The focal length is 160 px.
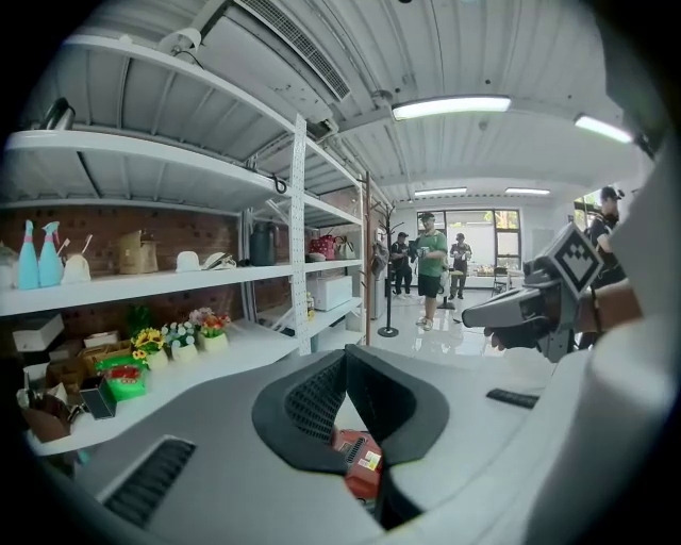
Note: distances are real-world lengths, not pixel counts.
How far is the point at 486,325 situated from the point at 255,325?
4.048 feet

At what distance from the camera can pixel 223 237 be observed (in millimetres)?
1033

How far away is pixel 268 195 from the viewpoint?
2.498ft

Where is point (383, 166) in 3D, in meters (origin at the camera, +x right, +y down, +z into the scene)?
(0.807, -2.163, 2.880)

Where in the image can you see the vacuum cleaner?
(362, 464)

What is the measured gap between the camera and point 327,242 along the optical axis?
136.6cm

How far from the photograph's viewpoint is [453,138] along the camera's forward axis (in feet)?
5.828

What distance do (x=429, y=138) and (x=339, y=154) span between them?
1.451 m

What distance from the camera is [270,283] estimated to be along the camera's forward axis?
4.733 feet

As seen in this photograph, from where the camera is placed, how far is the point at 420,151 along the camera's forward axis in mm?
2277

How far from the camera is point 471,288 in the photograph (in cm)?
445.5

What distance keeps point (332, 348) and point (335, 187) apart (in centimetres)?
172.2

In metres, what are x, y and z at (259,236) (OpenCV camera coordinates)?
(-0.405, -0.170, 0.705)

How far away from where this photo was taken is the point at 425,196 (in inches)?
178.94

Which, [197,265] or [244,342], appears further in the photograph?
[244,342]

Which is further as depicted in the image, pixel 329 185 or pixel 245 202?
pixel 329 185

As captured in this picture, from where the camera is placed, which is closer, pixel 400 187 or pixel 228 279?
pixel 228 279

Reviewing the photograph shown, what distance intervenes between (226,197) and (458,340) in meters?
2.687
